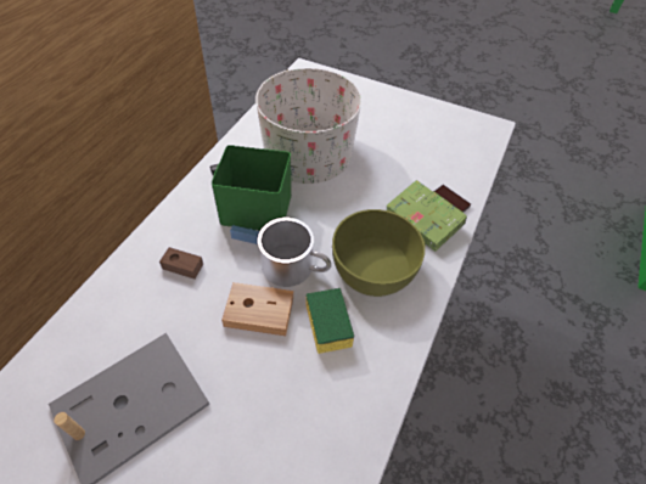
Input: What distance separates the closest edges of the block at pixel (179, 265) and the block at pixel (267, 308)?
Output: Around 7 cm.
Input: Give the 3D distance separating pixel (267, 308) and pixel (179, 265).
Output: Around 18 cm.
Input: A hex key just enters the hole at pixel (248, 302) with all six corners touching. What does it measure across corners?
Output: Around 2 cm.
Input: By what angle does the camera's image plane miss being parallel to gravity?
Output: Around 53 deg.
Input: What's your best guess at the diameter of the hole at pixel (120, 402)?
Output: Around 2 cm.
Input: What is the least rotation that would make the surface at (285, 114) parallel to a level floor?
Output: Around 85 deg.
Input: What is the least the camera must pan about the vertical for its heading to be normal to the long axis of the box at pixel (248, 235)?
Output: Around 14 deg.
